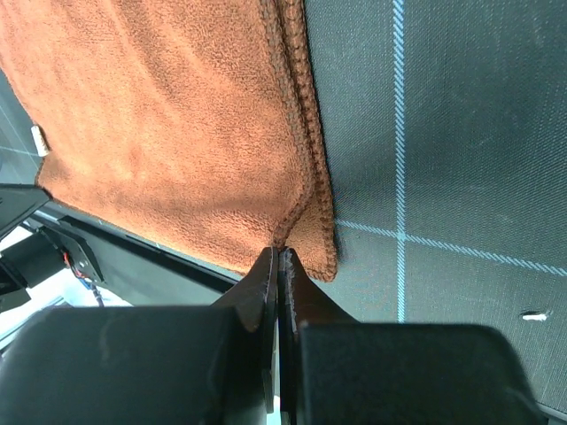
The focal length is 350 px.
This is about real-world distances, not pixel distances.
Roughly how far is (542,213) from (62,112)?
1.001ft

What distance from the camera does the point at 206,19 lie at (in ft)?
0.436

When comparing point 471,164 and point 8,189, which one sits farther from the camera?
point 8,189

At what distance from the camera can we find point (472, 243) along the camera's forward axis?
0.398 ft

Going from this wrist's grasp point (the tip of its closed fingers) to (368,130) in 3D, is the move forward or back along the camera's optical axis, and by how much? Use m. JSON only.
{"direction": "back", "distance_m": 0.026}

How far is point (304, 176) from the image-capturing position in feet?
0.473

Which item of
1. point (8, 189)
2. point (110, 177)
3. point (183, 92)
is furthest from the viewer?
point (8, 189)

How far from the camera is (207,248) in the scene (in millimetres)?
197

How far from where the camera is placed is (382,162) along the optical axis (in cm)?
12.6

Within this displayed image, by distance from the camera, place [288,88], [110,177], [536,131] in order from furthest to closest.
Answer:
[110,177] → [288,88] → [536,131]

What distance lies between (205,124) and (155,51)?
0.040 meters

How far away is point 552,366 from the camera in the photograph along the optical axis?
0.128 m

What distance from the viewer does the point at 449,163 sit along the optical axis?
112 mm

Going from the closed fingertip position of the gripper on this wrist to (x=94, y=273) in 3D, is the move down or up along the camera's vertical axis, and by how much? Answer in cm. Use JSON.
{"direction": "down", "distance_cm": 6.1}

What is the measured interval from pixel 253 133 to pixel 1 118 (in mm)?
389

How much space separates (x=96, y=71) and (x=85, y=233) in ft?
0.838

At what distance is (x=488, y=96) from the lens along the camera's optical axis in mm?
95

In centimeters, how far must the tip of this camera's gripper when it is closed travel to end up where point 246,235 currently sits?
2.7

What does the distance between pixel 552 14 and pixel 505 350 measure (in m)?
0.086

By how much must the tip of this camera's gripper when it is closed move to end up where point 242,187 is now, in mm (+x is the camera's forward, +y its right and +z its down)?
(22, -18, -30)

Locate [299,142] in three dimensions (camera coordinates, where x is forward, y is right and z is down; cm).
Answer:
(13.7, 0.6, -2.7)

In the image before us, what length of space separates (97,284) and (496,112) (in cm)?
53.6

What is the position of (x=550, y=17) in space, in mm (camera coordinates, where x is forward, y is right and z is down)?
(80, 62, -45)

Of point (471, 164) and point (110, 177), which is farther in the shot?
point (110, 177)

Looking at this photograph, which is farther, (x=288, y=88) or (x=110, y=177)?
(x=110, y=177)

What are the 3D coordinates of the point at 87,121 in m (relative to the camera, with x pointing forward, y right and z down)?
(0.246, -0.141, -0.065)

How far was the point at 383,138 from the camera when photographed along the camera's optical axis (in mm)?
121
